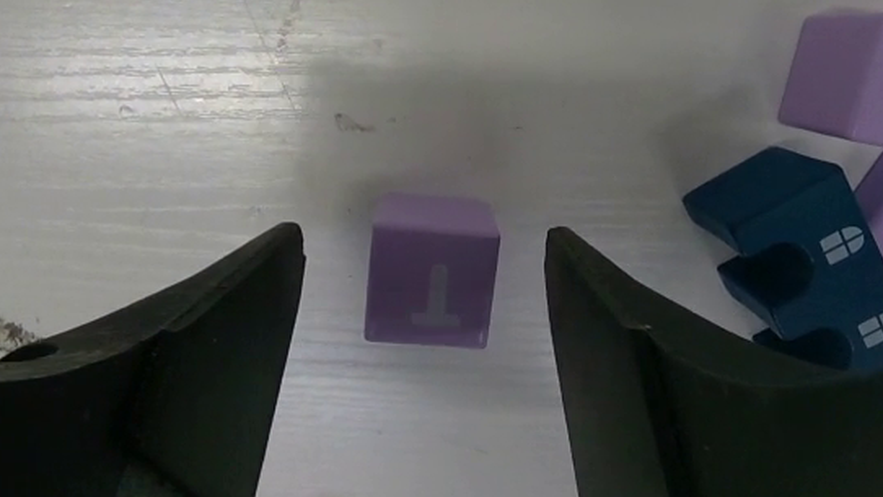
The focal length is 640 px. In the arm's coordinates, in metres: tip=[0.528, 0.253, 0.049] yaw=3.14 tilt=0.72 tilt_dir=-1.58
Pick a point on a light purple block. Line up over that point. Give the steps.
Light purple block: at (432, 269)
Spot straight below the gripper: (421, 240)
Error right in the image ≈ 0.003 m
Error up in the image ≈ -0.004 m
Image right, in the arm's axes = (cos(yaw), sin(yaw)) = (cos(3.14), sin(3.14)) = (-1.000, 0.002)
Image up, in the arm's axes = (-sin(yaw), cos(yaw)) = (-0.002, -1.000)
Move = error right * image right + error up * image up = 0.003 * (-1.000, 0.002) + (-0.004) * (-0.002, -1.000) = (-0.003, 0.004) m
New position = tip + move = (0.528, 0.253) + (-0.003, 0.004) = (0.525, 0.257) m
Length of the move = sqrt((-0.003)^2 + 0.004^2) = 0.005 m
Lined up before moving (within 0.02 m)? 0.005 < 0.02, so yes
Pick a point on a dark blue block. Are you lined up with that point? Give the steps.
Dark blue block: at (803, 258)
Spot straight below the gripper: (421, 240)
Error right in the image ≈ 0.092 m
Error up in the image ≈ -0.005 m
Image right, in the arm's axes = (cos(yaw), sin(yaw)) = (cos(3.14), sin(3.14)) = (-1.000, 0.002)
Image up, in the arm's axes = (-sin(yaw), cos(yaw)) = (-0.002, -1.000)
Move = error right * image right + error up * image up = 0.092 * (-1.000, 0.002) + (-0.005) * (-0.002, -1.000) = (-0.092, 0.005) m
New position = tip + move = (0.528, 0.253) + (-0.092, 0.005) = (0.436, 0.258) m
Length of the move = sqrt((-0.092)^2 + 0.005^2) = 0.092 m
Lined up (within 0.02 m)? 0.092 >= 0.02, so no
